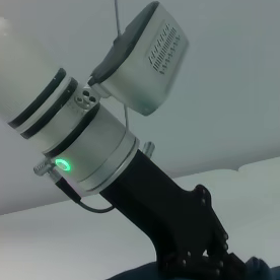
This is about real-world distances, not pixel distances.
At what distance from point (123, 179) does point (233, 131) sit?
0.485m

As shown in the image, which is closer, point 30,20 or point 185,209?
point 185,209

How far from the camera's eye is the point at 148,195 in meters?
0.487

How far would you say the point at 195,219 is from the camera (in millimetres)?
503

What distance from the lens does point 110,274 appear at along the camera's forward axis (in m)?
0.677

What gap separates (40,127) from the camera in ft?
1.493

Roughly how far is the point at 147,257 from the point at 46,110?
1.018 feet

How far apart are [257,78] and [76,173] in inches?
20.19

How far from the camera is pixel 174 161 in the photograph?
91.9 centimetres

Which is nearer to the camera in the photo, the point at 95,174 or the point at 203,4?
the point at 95,174

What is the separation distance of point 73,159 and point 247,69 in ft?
1.656

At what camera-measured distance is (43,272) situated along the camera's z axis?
69.8cm

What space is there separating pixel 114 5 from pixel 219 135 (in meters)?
0.260

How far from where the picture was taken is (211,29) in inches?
34.25

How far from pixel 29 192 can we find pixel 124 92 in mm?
452

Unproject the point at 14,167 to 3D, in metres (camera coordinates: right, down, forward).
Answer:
(-0.171, 0.038, 0.855)

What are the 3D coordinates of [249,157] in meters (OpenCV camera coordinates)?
(0.174, 0.028, 0.965)

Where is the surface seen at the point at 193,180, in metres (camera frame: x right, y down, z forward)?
(0.079, 0.060, 0.911)

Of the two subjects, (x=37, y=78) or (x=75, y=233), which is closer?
(x=37, y=78)

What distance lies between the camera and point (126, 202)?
48.6 cm

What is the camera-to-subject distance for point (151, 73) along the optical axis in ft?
1.502
